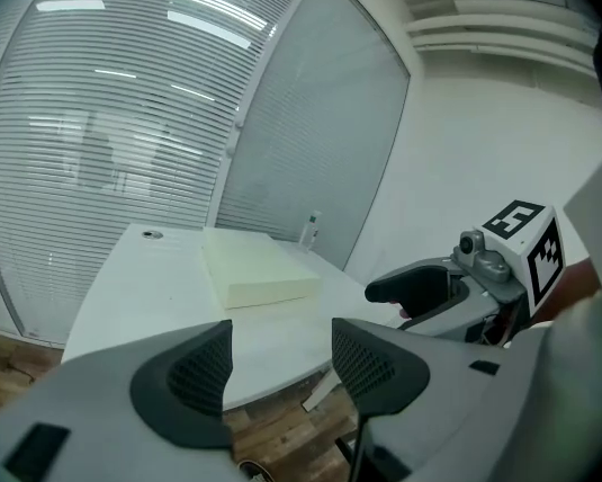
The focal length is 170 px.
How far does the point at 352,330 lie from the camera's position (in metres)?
0.077

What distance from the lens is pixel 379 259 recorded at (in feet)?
4.084

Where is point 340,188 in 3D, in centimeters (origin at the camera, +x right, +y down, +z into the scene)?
(24.9, -32.6, 103.7)

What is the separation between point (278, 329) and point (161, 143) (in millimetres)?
674

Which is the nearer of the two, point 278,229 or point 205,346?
point 205,346

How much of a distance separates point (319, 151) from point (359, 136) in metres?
0.365

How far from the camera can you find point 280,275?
0.380 meters

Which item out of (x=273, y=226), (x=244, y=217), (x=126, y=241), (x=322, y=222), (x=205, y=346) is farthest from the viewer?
(x=322, y=222)

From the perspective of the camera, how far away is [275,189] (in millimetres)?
771

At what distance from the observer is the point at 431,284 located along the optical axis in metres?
0.173

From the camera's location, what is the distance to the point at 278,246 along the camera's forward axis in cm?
57.3

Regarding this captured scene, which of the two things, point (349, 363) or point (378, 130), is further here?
point (378, 130)

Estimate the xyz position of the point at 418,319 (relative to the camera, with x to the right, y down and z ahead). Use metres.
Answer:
(0.097, 0.063, 0.120)

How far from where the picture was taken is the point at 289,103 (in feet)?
2.076

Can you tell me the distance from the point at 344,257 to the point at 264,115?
3.728 ft

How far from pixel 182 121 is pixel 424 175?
1.485 metres

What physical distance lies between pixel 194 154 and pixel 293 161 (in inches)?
17.29

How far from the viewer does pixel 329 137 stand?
2.743 ft

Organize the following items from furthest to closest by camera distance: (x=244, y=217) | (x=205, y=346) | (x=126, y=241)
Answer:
1. (x=244, y=217)
2. (x=126, y=241)
3. (x=205, y=346)

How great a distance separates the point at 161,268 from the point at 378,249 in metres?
1.317

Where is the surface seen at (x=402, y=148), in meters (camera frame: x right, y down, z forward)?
(0.840, -0.751, 1.205)

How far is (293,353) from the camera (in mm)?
260

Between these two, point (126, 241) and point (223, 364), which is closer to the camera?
point (223, 364)
